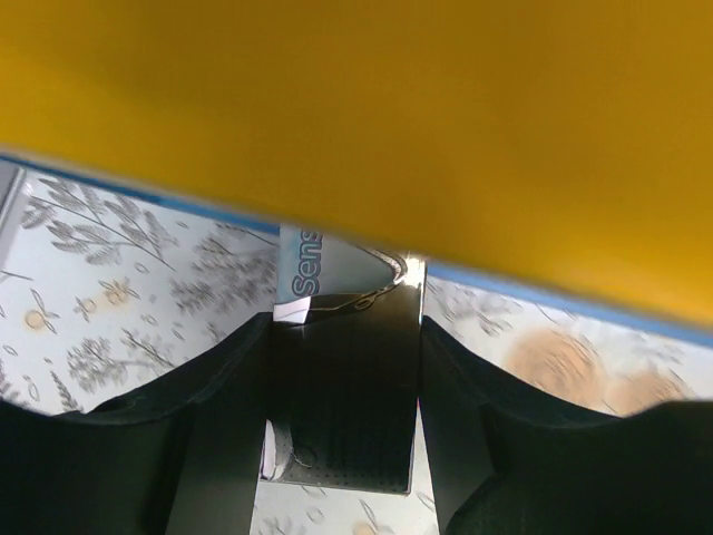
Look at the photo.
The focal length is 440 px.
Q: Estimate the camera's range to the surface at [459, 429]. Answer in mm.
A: It's roughly 94 millimeters from the lens.
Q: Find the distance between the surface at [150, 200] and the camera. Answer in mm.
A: Estimated at 195 millimeters.
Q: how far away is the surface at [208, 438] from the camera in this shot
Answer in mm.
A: Approximately 86 millimeters.
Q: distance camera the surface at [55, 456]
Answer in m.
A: That's 0.046 meters.
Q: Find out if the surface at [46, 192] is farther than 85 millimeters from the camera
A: Yes
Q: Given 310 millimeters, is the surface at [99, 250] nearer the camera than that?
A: Yes
